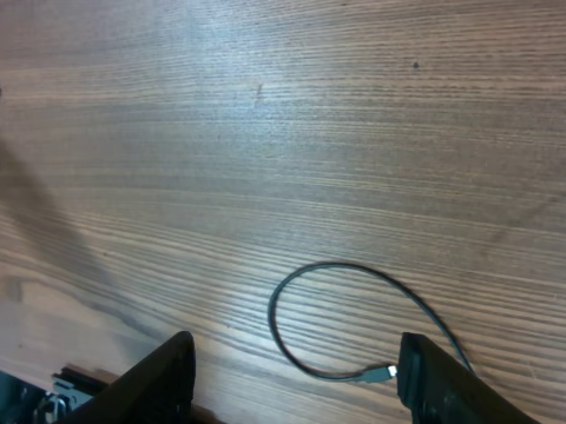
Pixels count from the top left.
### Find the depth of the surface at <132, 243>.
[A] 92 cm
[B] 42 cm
B

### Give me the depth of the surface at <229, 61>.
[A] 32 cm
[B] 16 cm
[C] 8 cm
A

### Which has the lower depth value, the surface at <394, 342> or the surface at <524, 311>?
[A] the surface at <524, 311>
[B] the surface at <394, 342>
A

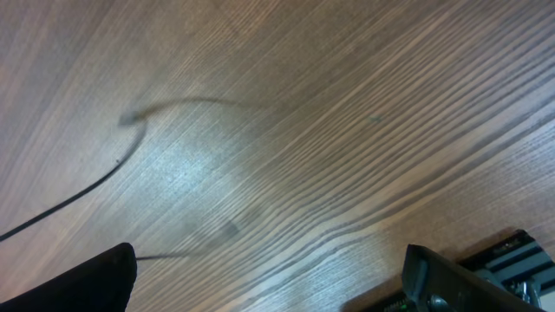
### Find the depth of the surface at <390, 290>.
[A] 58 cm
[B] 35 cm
B

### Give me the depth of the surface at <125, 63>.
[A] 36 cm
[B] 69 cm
A

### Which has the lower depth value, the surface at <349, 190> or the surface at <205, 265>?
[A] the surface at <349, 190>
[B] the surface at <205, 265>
A

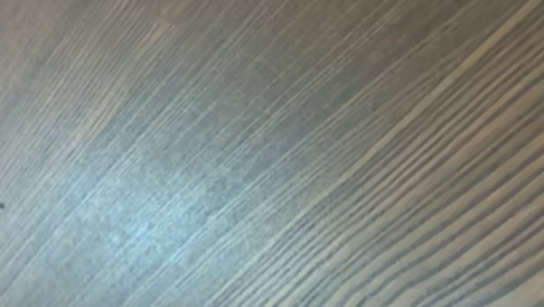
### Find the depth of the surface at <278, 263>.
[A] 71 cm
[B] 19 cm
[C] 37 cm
C

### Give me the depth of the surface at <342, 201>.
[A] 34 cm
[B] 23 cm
A

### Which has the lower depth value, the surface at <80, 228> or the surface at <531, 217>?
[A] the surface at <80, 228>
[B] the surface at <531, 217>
B

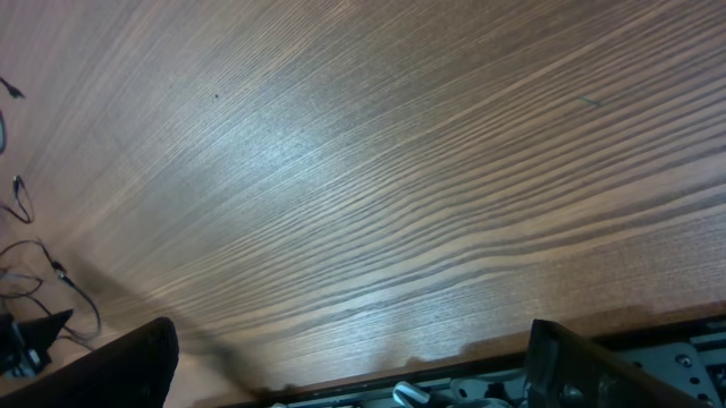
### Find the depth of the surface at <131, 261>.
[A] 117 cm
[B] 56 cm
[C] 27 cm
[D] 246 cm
B

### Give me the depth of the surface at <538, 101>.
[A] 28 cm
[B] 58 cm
A

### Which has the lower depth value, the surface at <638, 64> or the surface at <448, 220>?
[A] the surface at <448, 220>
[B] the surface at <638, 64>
B

